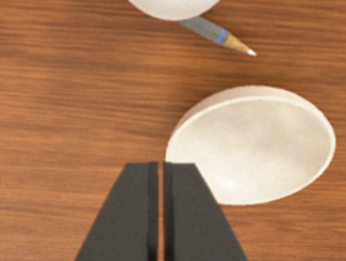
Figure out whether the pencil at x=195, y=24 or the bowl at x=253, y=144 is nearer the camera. pencil
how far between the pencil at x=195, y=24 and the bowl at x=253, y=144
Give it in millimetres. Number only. 129
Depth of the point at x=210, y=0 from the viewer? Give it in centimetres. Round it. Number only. 19
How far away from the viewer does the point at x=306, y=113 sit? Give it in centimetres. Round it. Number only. 30
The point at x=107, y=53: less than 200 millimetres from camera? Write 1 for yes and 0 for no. 0
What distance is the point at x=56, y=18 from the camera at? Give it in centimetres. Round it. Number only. 26
